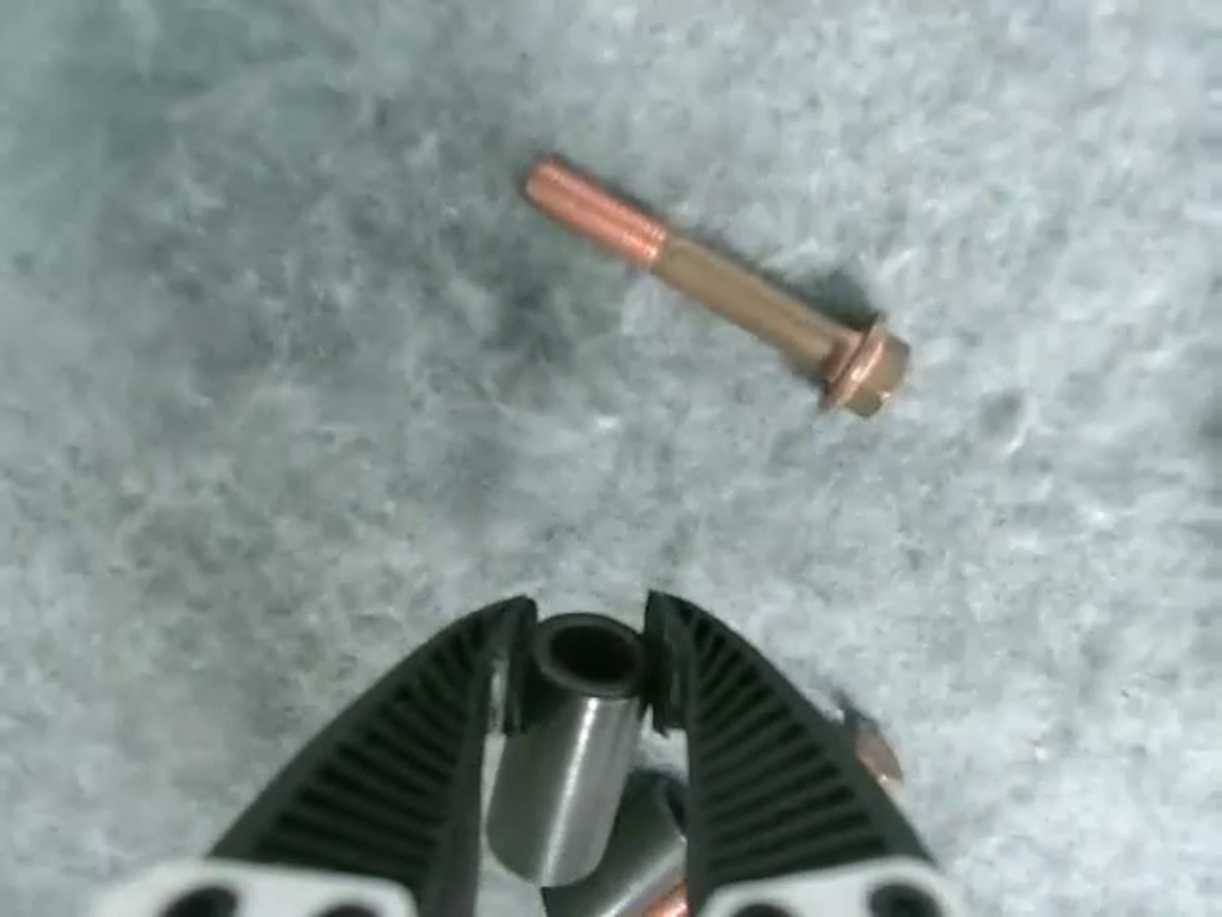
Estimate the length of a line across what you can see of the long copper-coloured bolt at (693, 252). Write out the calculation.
True size ≈ 7.5 cm
Opposite edges: (549, 156), (897, 388)
Size in the image = √((897 − 549)² + (388 − 156)²) = 418 px
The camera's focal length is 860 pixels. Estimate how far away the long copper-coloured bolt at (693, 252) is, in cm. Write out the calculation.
Distance from the camera = focal length × true size ÷ size in the image = 860 × 7.5 ÷ 418 = 15.4 cm
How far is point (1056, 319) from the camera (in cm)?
15.5
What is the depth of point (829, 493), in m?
0.163
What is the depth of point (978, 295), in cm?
15.6
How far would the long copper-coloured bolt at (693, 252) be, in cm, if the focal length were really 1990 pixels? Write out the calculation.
Distance from the camera = focal length × true size ÷ size in the image = 1990 × 7.5 ÷ 418 = 35.7 cm
